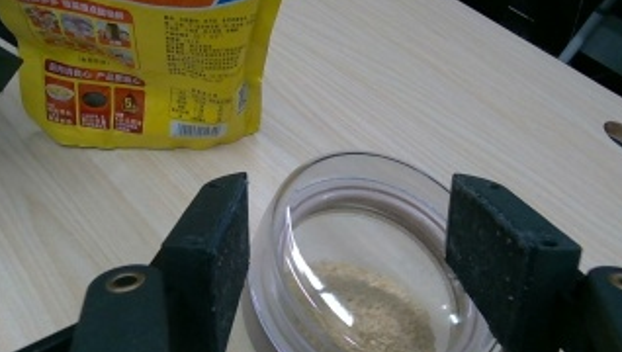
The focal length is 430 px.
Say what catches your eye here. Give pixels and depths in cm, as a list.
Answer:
- jar (368, 333): 15.4 cm

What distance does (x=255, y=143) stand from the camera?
0.957 ft

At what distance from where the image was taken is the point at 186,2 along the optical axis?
0.196 m

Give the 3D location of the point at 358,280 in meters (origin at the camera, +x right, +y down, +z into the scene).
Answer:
(0.019, 0.042, 0.169)

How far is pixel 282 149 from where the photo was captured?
0.966 ft

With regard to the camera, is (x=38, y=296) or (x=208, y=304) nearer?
(x=208, y=304)

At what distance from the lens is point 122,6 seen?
0.194 m

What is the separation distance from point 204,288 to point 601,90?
548 mm

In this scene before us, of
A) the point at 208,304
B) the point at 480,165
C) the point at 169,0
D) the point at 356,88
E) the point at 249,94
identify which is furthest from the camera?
the point at 356,88

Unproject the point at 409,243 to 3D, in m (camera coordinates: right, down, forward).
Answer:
(0.038, 0.026, 0.162)

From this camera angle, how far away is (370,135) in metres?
0.328

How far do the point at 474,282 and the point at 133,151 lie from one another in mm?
228

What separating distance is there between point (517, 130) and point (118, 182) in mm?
332

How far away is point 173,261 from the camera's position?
0.071m

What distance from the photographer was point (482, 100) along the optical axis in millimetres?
403

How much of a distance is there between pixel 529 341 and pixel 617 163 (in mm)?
397

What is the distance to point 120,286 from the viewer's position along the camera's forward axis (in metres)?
0.067

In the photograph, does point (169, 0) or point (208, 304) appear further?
point (169, 0)
